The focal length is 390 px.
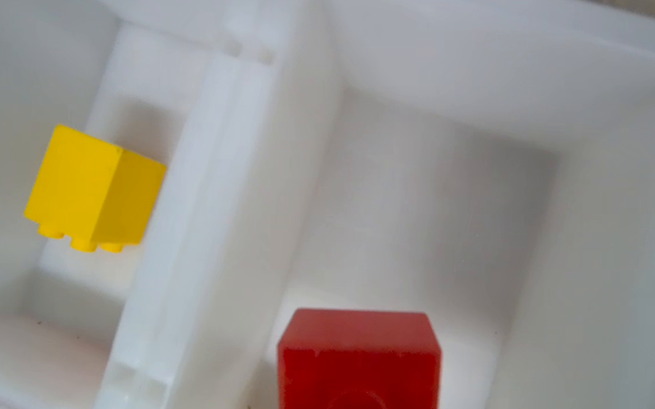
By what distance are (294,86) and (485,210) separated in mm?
98

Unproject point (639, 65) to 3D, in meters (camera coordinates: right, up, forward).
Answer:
(0.083, 0.034, 0.098)

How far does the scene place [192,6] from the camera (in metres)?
0.166

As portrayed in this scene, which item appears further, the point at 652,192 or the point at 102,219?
the point at 102,219

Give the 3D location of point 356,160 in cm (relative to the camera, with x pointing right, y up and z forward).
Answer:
(1.4, 1.8, 17.7)

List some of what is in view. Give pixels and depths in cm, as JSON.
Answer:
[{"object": "red lego", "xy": [357, 379], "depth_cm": 7.1}, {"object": "yellow lego", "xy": [91, 188], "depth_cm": 16.6}]

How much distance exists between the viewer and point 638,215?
9.5 centimetres

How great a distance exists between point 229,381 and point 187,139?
3.22 inches

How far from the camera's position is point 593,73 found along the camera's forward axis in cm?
11.1

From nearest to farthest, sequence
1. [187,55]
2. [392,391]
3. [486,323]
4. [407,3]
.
[392,391] → [407,3] → [486,323] → [187,55]

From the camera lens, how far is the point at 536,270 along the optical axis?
0.152 meters

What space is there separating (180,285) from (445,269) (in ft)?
0.357

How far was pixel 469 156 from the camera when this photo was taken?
0.557ft

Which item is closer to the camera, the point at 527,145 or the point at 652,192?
the point at 652,192

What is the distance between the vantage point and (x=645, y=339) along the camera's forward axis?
8.5cm

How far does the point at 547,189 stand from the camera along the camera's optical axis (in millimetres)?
162

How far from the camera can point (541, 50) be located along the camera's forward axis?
11.1 centimetres

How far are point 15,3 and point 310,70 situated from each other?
0.401 feet
